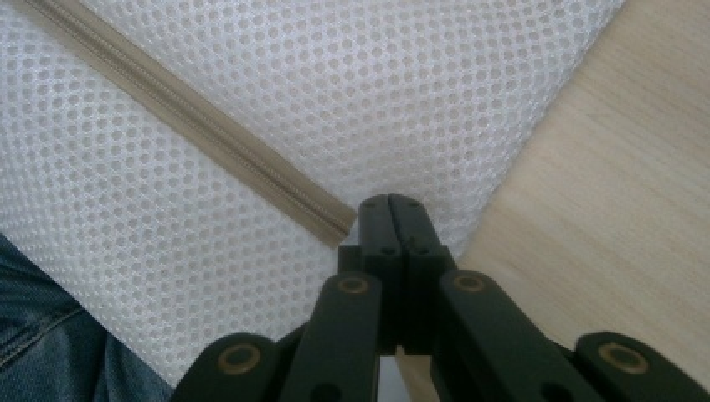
- Is the spot at pixel 318,42 less than 26 cm away from where the picture was taken?
A) No B) Yes
- B
- Depth reading at the spot at pixel 463,164?
A) 20.0 cm B) 2.6 cm C) 10.1 cm D) 5.1 cm
- C
- I want the depth gap: how far behind the spot at pixel 230,240 is the spot at pixel 148,104?
A) 2.3 cm B) 3.9 cm
- A
- In this picture, how far from the camera is the spot at pixel 118,143?
A) 11.6 cm B) 23.4 cm C) 33.3 cm D) 16.5 cm
- A
- Are the camera and the spot at pixel 357,170 separated by more than 6 cm?
A) No B) Yes
- B
- What's the as-the-crow-flies distance from the spot at pixel 318,42 to the spot at pixel 148,104?
A) 4.2 cm B) 6.1 cm C) 2.9 cm
- B
